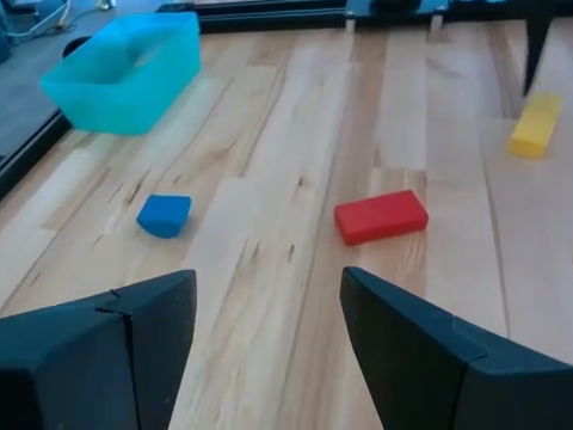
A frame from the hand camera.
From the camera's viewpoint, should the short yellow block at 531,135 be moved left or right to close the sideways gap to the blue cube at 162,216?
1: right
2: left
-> 2
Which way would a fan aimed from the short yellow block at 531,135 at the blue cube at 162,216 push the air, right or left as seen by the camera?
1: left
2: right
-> 1
